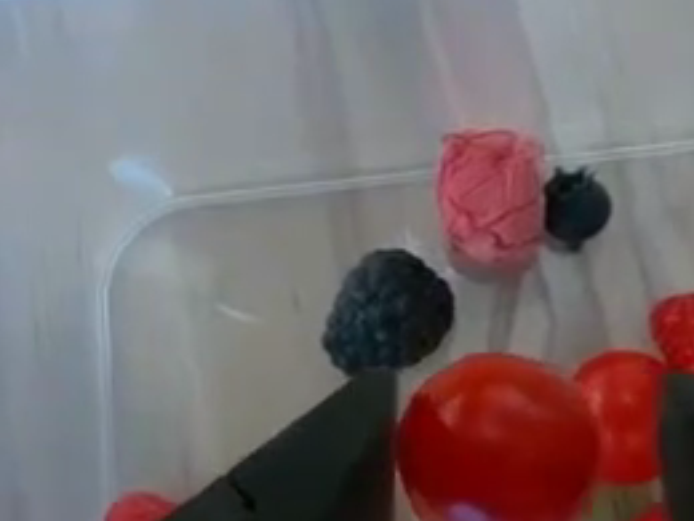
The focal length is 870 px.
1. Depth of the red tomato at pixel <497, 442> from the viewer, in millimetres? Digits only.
102
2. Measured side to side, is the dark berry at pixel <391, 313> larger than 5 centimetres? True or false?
False.
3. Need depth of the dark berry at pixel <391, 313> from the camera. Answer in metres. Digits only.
0.161
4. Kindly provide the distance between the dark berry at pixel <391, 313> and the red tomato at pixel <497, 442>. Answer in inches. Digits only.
2.4
